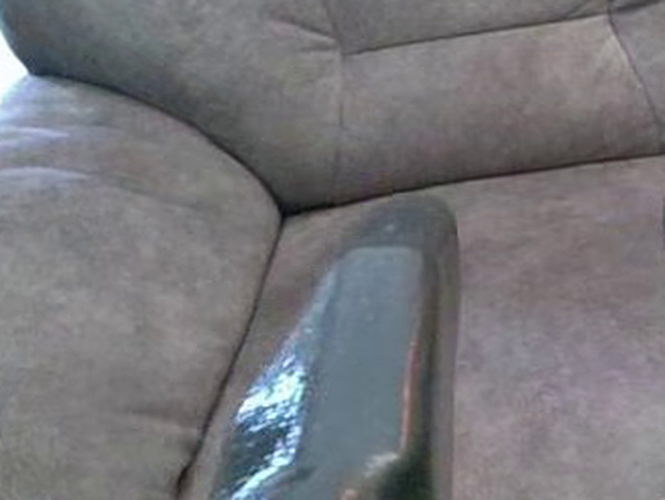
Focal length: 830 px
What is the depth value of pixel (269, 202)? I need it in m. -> 0.734
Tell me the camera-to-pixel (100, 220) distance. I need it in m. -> 0.589
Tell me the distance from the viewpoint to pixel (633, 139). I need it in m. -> 0.679
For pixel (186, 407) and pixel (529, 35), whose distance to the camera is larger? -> pixel (529, 35)
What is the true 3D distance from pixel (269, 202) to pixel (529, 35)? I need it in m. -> 0.266
